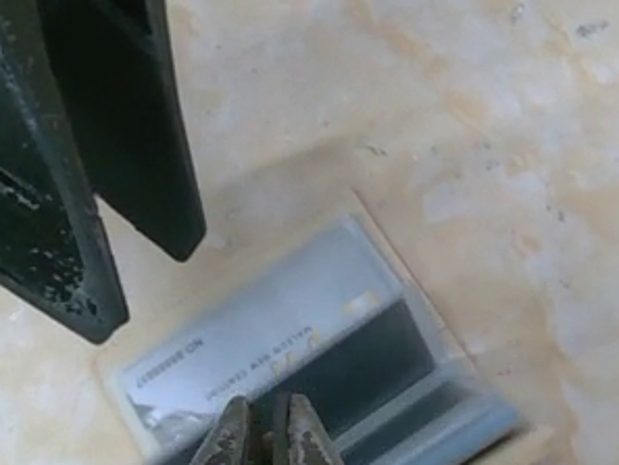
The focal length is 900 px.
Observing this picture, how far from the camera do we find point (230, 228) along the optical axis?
0.308 m

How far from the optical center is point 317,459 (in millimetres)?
113

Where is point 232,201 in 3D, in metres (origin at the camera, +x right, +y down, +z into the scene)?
(-0.027, -0.010, 0.312)

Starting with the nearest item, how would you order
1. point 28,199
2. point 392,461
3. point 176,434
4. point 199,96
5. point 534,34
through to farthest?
point 28,199, point 392,461, point 176,434, point 534,34, point 199,96

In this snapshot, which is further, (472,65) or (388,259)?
(472,65)

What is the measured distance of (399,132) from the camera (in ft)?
1.005

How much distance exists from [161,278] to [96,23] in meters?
0.096

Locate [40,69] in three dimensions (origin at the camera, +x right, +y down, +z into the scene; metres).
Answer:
(-0.055, -0.033, 0.186)

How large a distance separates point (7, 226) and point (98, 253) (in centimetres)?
2.1

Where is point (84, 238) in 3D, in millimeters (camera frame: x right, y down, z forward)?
(-51, 2, 202)

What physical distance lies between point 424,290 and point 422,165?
0.044 m

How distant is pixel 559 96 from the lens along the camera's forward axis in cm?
29.7

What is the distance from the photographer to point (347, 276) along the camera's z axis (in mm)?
288

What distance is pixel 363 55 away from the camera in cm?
32.2

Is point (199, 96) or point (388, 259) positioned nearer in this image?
point (388, 259)

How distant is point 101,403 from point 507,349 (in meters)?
0.132

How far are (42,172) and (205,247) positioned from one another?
0.378 feet

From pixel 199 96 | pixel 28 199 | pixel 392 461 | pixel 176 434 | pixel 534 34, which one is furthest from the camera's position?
pixel 199 96

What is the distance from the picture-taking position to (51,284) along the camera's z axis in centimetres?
20.9

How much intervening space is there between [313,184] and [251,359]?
2.51 inches

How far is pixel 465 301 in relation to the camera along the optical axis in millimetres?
277

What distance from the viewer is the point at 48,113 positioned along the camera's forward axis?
190mm

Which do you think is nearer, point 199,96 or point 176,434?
point 176,434
